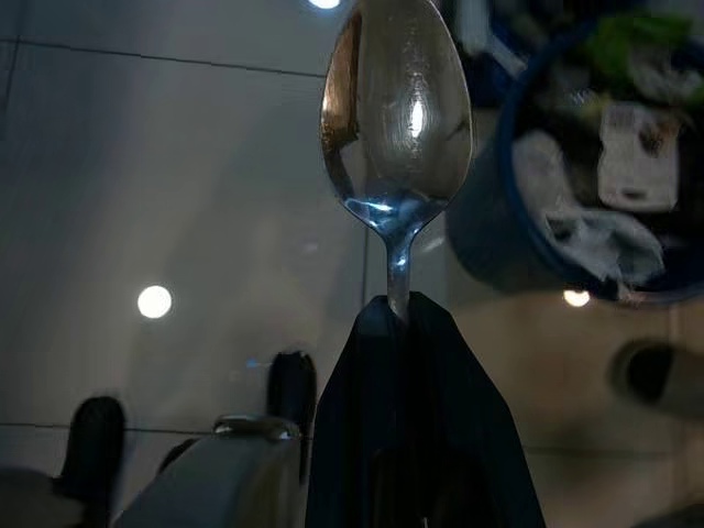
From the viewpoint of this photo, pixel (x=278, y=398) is 63.5 centimetres away.
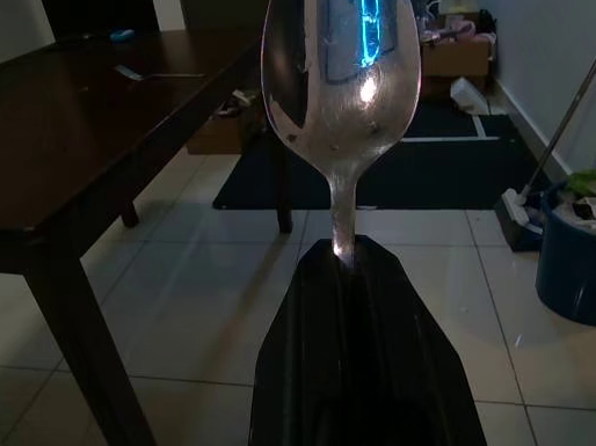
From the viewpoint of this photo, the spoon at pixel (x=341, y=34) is 10.9 centimetres away.
